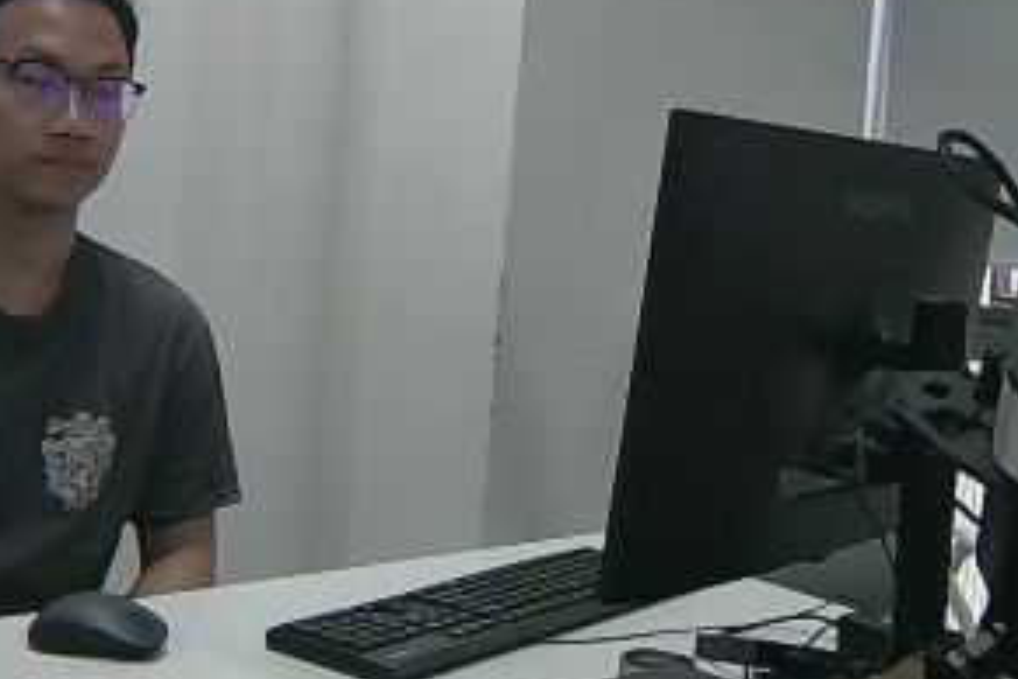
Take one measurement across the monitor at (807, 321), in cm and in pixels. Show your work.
Actual size ≈ 31.2 cm
Opposite edges: (769, 572), (836, 136)
Size in pixels = √((836 − 769)² + (572 − 136)²) = 441 px
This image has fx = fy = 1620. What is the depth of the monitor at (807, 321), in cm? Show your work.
Depth = focal length × actual size / size in pixels = 1620 × 31.2 / 441 = 114.6 cm
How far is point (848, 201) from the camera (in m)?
1.16
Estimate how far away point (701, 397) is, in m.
1.04
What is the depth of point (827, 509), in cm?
121.1
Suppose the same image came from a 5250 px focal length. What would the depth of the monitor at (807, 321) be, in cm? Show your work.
Depth = focal length × actual size / size in pixels = 5250 × 31.2 / 441 = 371.4 cm
